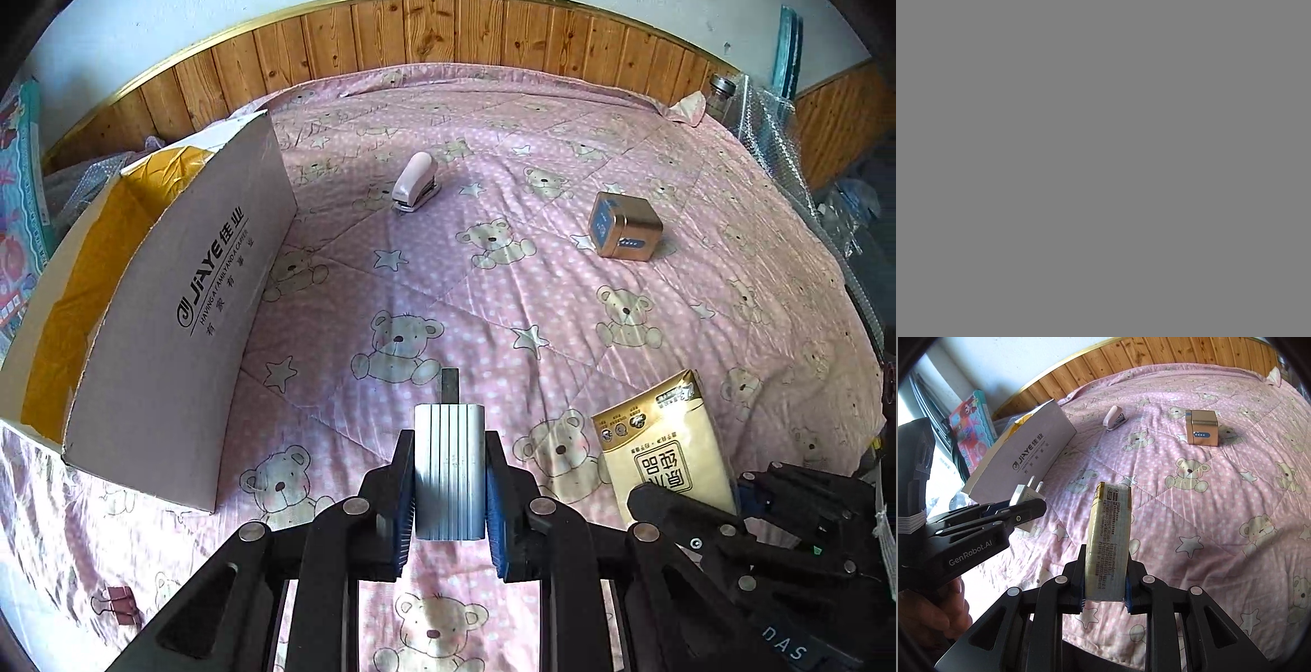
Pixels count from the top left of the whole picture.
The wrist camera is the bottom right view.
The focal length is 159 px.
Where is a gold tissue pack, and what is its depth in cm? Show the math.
Location: (1108, 540)
Endpoints: (1087, 540), (1128, 544)
Size in pixels = √((1128 - 1087)² + (544 - 540)²) = 41 px
Actual size ≈ 2.4 cm
Depth = focal length · actual size / size in pixels = 159 · 2.4 / 41 = 9.3 cm
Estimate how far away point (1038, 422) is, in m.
0.305
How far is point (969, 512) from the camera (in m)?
0.124
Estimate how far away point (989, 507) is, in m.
0.134
